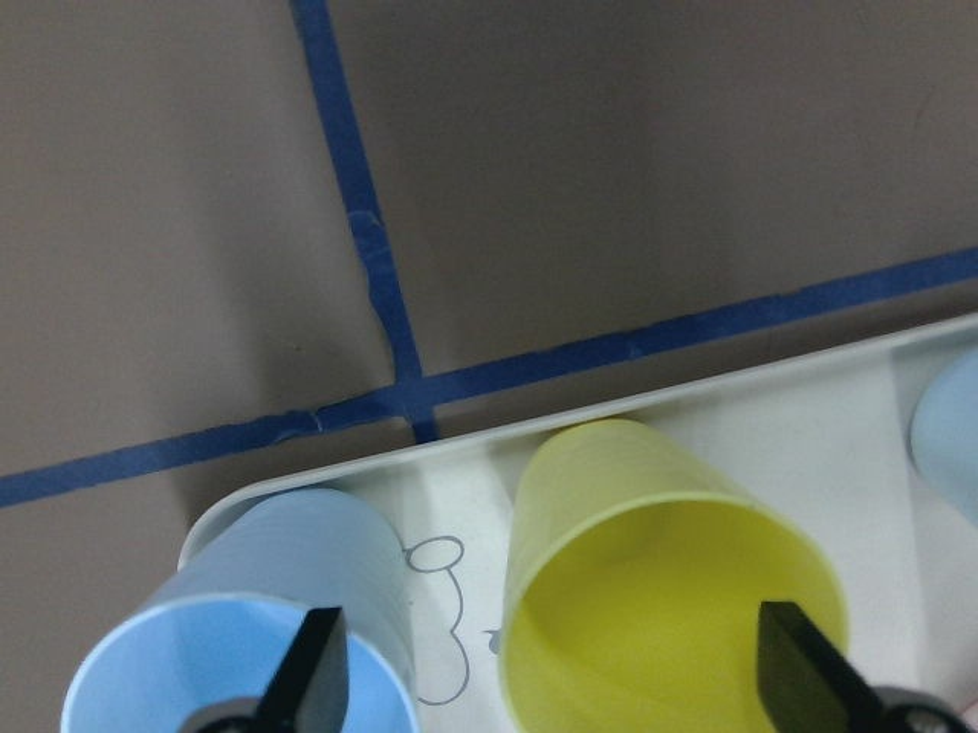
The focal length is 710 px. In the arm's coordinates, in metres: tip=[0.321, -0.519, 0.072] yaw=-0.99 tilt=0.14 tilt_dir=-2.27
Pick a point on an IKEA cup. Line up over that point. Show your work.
IKEA cup: pixel (647, 561)
Spot straight below the gripper: (521, 491)
Error right in the image ≈ 0.037 m
Error up in the image ≈ -0.016 m
Image right, in the arm's axes = (cos(yaw), sin(yaw)) = (cos(-0.99), sin(-0.99)) = (0.549, -0.836)
Image up, in the arm's axes = (-sin(yaw), cos(yaw)) = (0.836, 0.549)
Move = error right * image right + error up * image up = 0.037 * (0.549, -0.836) + (-0.016) * (0.836, 0.549) = (0.007, -0.040) m
Goal = tip + move = (0.321, -0.519) + (0.007, -0.040) = (0.328, -0.559) m
Length of the move = sqrt(0.007^2 + (-0.040)^2) = 0.041 m
Lined up before moving (within 0.02 m)? 0.041 >= 0.02, so no
